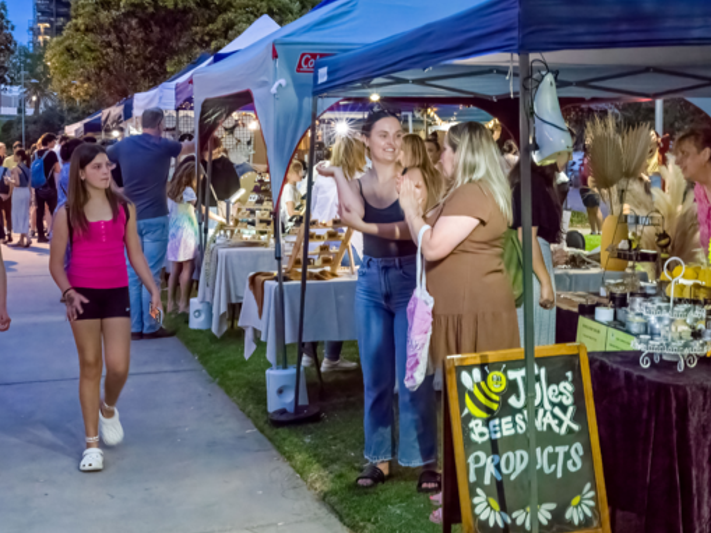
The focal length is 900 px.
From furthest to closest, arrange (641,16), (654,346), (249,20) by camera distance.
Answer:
(249,20), (654,346), (641,16)

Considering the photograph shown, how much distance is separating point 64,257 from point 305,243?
141cm

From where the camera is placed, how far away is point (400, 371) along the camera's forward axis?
4.47m

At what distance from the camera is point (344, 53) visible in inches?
205

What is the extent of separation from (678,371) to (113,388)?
3.11 metres

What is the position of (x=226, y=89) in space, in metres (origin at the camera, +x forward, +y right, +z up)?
(6.90, -0.99, 1.36)

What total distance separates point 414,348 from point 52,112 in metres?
77.0

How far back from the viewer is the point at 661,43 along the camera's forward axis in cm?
302

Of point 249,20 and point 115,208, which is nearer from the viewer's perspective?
point 115,208

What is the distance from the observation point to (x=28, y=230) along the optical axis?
1676cm

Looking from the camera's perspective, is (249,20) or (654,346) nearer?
(654,346)

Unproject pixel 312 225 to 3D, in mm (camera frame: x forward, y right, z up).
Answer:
(7309, -352, 334)

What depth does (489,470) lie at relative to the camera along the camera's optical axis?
3.42 meters

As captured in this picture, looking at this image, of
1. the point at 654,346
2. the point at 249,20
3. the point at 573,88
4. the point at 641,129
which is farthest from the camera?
the point at 249,20

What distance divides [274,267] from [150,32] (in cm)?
2140

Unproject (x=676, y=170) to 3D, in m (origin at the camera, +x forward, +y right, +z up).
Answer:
(5.32, 1.88, 0.56)

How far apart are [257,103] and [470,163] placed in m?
2.67

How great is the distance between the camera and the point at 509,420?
3478 millimetres

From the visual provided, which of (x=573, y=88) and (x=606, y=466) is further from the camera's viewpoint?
(x=573, y=88)

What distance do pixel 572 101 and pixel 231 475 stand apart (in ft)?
16.2

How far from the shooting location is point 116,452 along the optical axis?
17.5ft

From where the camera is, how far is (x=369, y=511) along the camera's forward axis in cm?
428

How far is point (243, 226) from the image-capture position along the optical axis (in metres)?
8.48
